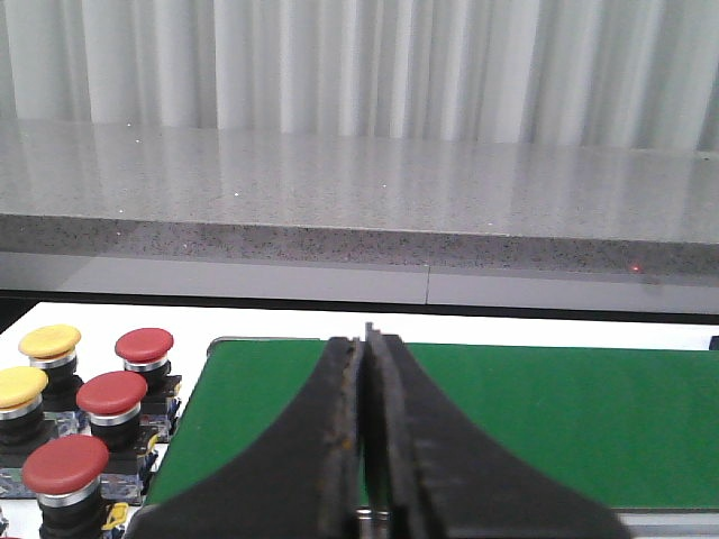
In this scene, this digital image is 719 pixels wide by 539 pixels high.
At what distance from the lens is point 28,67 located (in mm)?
1040

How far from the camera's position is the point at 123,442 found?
32.8cm

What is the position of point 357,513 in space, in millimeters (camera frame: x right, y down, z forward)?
(0, 36, 74)

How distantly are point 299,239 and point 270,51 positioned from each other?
2.058ft

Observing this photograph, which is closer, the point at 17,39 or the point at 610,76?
the point at 17,39

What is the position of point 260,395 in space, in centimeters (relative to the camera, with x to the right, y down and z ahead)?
(-6.1, 9.1, 33.4)

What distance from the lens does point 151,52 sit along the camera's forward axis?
104.9cm

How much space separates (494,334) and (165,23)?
839 mm

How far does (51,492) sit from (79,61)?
1018 mm

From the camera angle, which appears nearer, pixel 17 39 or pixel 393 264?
pixel 393 264

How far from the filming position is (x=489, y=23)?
107.0cm

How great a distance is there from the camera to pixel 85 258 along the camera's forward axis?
576 mm

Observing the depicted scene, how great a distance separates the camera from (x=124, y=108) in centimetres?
108.9

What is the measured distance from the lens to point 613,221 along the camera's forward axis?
62.4 cm

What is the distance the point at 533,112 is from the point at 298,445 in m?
1.145

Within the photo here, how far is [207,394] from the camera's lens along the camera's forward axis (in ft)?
1.093

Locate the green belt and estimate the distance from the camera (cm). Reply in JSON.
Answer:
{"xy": [561, 416], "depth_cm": 32.7}

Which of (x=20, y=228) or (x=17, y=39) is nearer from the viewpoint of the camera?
(x=20, y=228)
